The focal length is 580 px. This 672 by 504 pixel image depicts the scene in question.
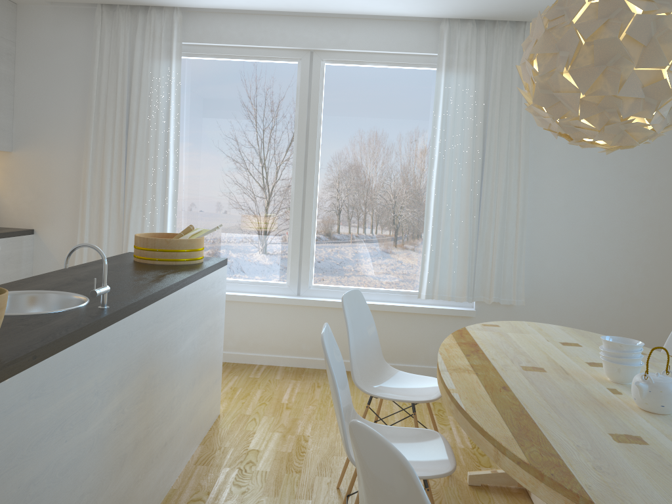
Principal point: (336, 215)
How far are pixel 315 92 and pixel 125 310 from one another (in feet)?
9.39

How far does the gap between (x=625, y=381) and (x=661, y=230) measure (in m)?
2.61

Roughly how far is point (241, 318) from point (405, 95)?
216cm

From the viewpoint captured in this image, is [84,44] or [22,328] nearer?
[22,328]

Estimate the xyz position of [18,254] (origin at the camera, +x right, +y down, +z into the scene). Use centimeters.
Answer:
(-241, 30, 441)

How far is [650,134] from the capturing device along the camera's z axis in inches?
76.5

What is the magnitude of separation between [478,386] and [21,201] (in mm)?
3988

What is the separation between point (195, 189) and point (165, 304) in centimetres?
230

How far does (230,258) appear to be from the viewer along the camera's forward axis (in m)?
4.62

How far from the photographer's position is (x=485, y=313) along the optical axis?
4439 mm

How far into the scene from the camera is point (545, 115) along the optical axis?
2103mm

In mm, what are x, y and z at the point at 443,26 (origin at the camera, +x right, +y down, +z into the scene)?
(799, -1406, 4325)

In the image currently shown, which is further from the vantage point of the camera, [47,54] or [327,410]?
[47,54]

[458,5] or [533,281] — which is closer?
[458,5]

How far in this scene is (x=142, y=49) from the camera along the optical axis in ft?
14.6

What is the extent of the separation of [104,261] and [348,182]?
109 inches

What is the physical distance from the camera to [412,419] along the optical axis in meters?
3.61

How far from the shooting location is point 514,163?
4326 mm

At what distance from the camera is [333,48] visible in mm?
4420

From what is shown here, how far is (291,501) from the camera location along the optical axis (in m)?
2.58

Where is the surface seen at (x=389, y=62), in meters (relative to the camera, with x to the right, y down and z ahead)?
(0.41, -1.18, 4.46)

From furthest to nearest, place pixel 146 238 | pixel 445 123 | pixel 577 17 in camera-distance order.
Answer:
pixel 445 123
pixel 146 238
pixel 577 17

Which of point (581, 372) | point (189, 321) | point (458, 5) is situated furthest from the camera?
point (458, 5)
